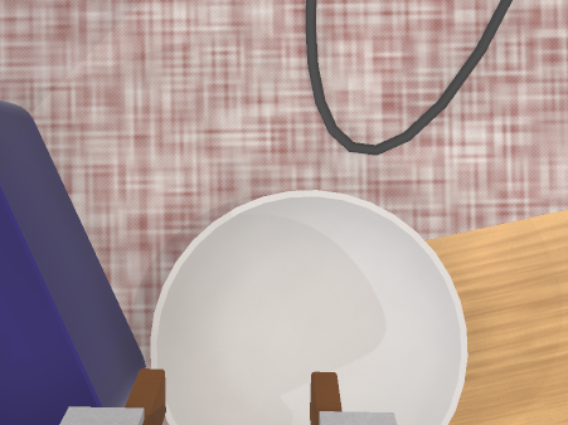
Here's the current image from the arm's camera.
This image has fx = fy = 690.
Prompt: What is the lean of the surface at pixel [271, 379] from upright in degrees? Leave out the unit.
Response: 90

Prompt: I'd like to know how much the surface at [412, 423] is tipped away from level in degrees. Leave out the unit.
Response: 50

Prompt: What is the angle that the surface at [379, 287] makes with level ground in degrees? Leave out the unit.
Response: 27

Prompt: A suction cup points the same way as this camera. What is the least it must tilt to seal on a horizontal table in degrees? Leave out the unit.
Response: 3

